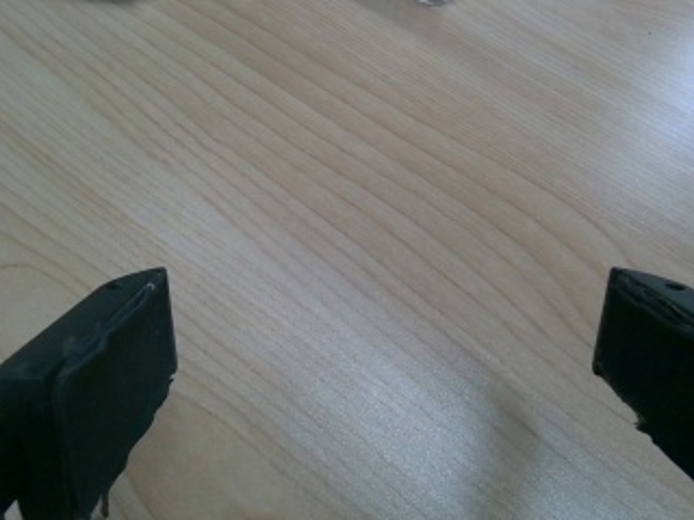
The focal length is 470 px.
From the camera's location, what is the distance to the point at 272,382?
0.395 ft

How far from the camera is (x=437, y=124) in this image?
173mm

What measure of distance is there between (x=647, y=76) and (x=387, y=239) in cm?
14.0

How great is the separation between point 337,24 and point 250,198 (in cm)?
10.0

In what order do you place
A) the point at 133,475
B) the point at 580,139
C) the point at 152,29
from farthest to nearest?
the point at 152,29, the point at 580,139, the point at 133,475

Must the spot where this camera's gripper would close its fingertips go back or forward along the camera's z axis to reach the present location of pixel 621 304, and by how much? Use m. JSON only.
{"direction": "back", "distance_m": 0.027}

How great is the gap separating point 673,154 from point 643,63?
0.053 m

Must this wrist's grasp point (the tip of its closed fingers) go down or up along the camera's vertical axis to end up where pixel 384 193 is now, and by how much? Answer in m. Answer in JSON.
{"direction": "up", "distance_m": 0.028}

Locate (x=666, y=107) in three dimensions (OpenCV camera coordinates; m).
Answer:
(0.126, -0.060, 0.185)

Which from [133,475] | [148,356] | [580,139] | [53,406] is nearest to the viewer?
[53,406]

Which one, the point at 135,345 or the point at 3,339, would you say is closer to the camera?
the point at 135,345

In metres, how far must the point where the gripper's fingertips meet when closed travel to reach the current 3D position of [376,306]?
0.022

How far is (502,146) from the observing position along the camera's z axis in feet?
0.553

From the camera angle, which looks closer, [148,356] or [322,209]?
[148,356]

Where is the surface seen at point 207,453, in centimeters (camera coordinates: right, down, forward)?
(-3.3, 4.6, 11.1)

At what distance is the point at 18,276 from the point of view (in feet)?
0.433

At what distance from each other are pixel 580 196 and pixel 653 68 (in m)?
0.087

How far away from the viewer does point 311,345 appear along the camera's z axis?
4.97 inches

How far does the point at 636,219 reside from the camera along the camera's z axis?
154 millimetres

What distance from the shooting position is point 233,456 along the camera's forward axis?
11.1 centimetres

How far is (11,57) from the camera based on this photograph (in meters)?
0.182

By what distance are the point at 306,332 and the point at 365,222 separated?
4.1 centimetres

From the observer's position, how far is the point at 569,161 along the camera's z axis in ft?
0.546

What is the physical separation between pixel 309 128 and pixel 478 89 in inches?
2.74

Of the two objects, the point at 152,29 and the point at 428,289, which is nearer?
the point at 428,289

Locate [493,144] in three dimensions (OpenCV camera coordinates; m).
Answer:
(0.052, -0.042, 0.169)

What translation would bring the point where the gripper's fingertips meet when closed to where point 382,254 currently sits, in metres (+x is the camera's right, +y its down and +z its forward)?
(0.003, -0.008, 0.030)
